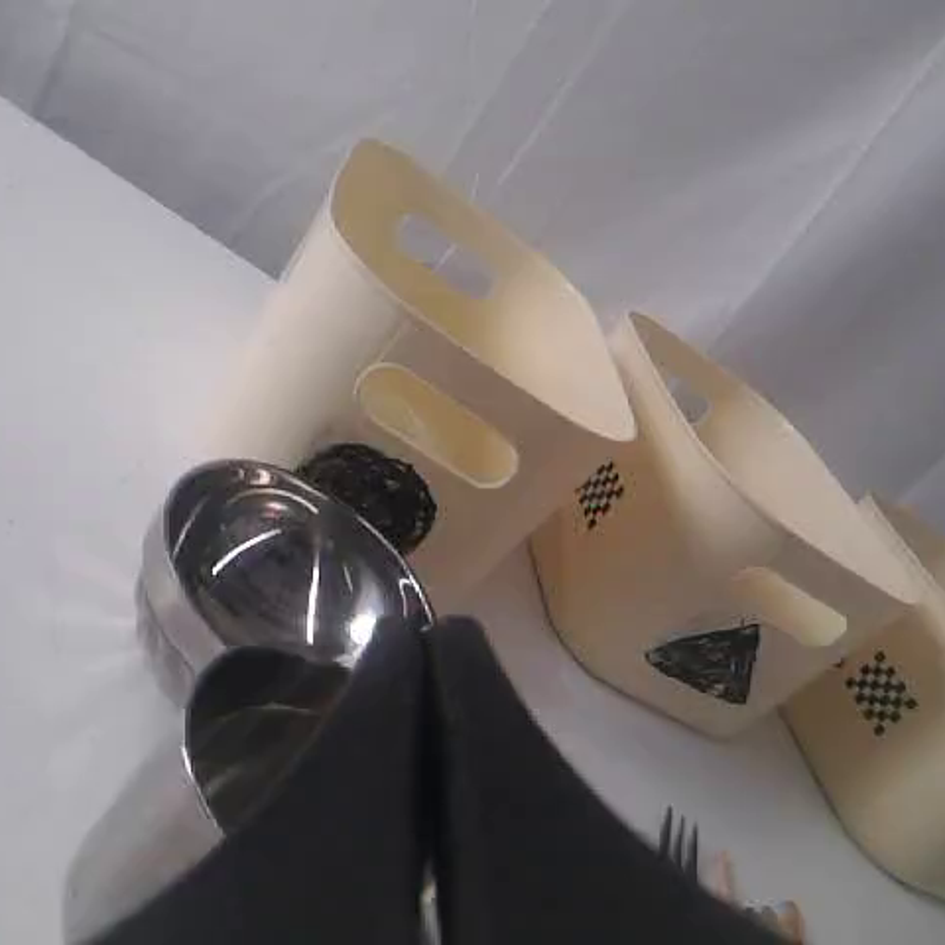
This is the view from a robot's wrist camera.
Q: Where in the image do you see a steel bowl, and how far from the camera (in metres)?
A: (280, 571), 0.377 m
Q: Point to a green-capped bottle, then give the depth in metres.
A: This image doesn't seem to have a green-capped bottle in it.
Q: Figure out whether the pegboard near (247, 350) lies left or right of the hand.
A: I don't see any pegboard in this image.
